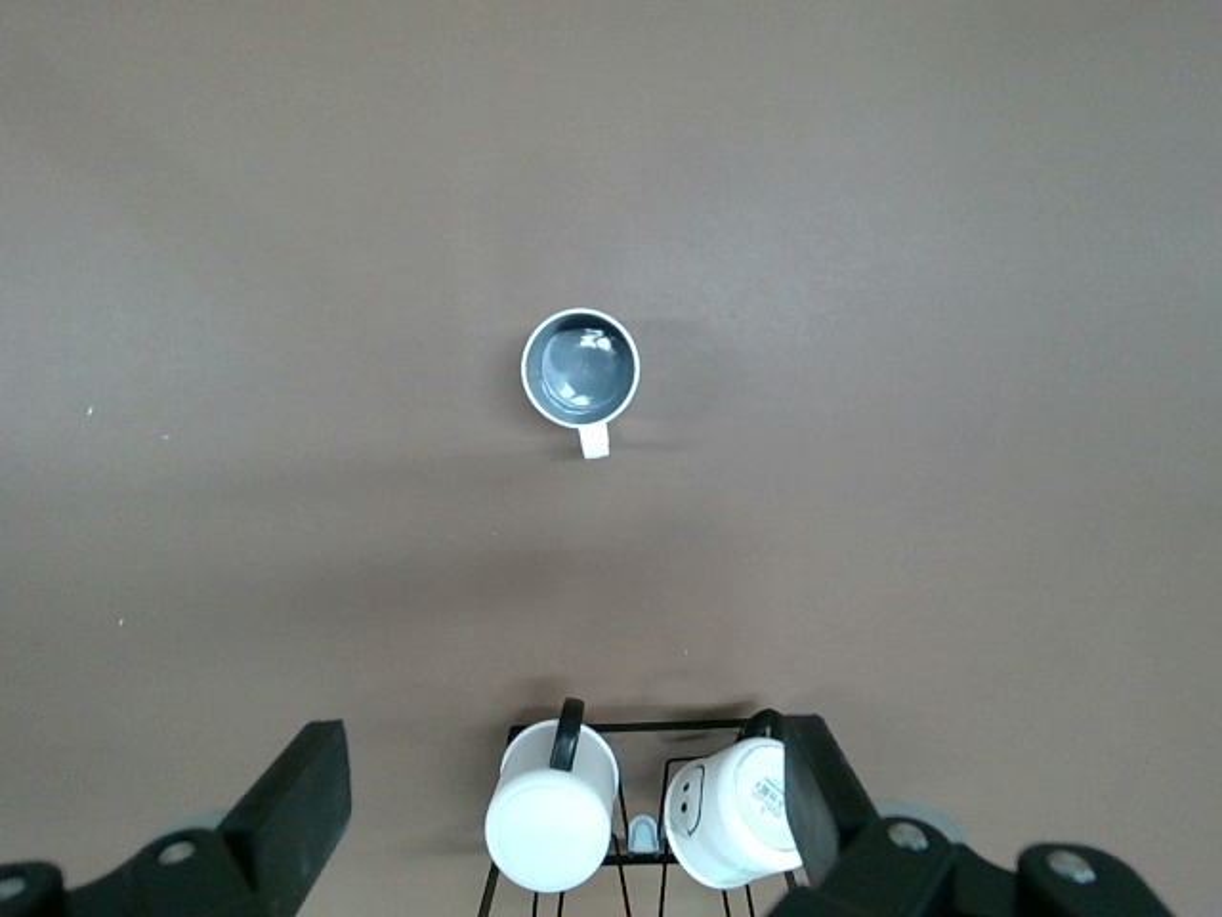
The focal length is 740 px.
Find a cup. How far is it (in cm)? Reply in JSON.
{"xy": [548, 812], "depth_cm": 49.4}
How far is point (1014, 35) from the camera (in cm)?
57.3
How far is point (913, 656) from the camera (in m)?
0.646
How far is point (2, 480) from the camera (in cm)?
63.6
